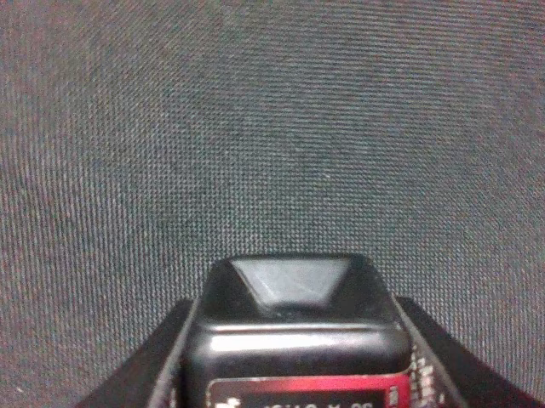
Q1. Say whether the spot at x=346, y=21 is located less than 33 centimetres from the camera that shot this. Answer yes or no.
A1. Yes.

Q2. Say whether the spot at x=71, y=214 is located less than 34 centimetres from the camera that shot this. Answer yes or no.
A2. Yes.

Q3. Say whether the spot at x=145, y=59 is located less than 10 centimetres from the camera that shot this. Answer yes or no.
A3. No.

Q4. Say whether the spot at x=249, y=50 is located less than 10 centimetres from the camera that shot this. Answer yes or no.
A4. No.

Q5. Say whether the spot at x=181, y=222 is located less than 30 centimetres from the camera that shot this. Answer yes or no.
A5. Yes.

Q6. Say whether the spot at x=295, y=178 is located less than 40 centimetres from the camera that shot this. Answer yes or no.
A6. Yes.

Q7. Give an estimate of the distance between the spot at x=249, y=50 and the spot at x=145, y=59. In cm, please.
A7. About 3.9 centimetres.

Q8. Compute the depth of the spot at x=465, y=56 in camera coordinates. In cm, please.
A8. About 20.8 centimetres.

